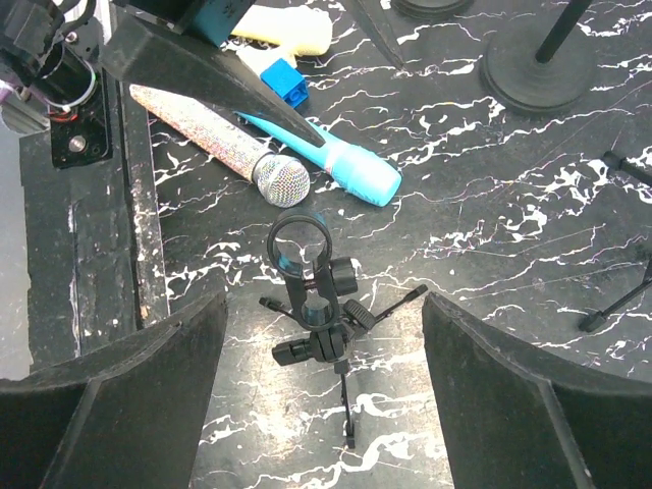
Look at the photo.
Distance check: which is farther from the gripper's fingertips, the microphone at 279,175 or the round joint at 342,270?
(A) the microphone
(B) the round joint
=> (A)
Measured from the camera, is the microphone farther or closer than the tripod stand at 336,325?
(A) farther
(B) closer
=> (A)
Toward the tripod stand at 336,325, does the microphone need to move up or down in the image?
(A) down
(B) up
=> (A)
